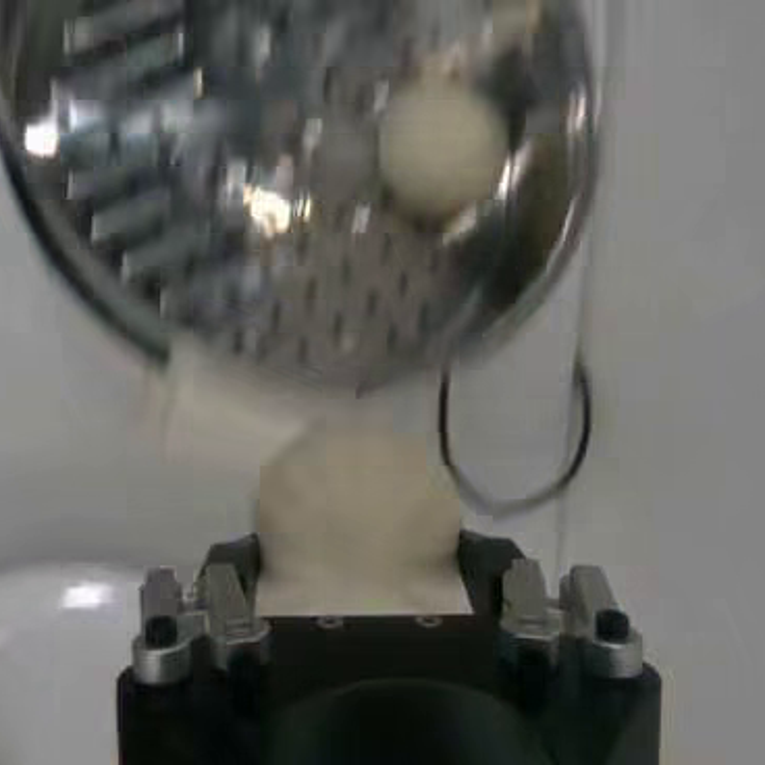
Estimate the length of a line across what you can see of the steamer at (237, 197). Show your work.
Real size: about 27.6 cm
Opposite edges: (21, 197), (591, 197)
Size in pixels = 591 - 21 = 570 px
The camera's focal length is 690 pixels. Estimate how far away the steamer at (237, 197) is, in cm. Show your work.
Distance from the camera = focal length * real size / size in pixels = 690 * 27.6 / 570 = 33.4 cm
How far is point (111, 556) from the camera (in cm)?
46.4
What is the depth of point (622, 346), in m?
0.581
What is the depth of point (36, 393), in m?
0.459
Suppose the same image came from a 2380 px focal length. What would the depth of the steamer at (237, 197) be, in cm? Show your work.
Distance from the camera = focal length * real size / size in pixels = 2380 * 27.6 / 570 = 115.2 cm
